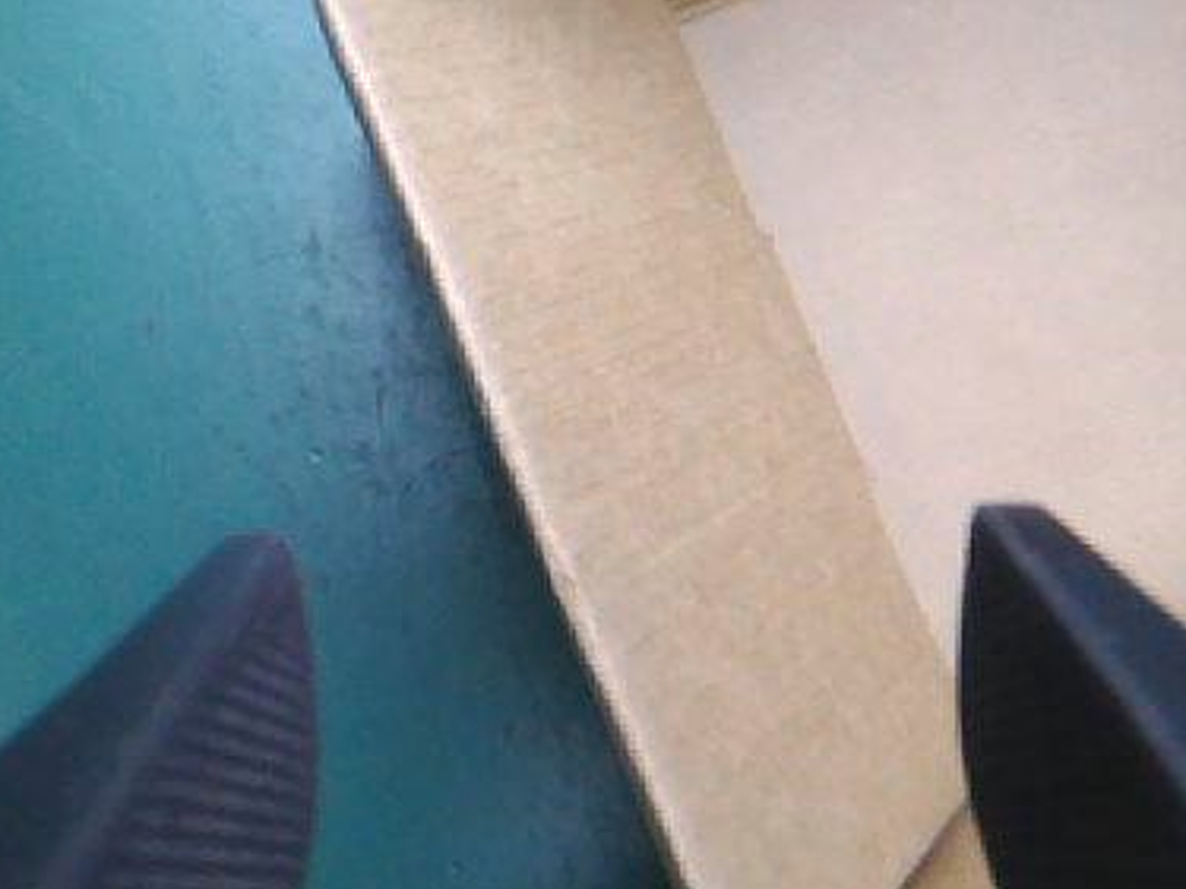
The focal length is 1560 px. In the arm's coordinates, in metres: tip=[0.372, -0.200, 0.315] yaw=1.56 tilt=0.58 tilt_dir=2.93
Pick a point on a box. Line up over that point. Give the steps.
Box: pixel (1083, 96)
Spot straight below the gripper: (492, 582)
Offset right in the image ~ 0.143 m
Offset up in the image ~ 0.111 m
Image right, in the arm's axes = (cos(yaw), sin(yaw)) = (cos(1.56), sin(1.56)) = (0.011, 1.000)
Image up, in the arm's axes = (-sin(yaw), cos(yaw)) = (-1.000, 0.011)
Move = offset right * image right + offset up * image up = 0.143 * (0.011, 1.000) + 0.111 * (-1.000, 0.011) = (-0.109, 0.144) m
New position = tip + move = (0.372, -0.200) + (-0.109, 0.144) = (0.263, -0.056) m
Length of the move = sqrt((-0.109)**2 + 0.144**2) = 0.181 m
Already lined up (within 0.02 m)? 0.181 >= 0.02, so no
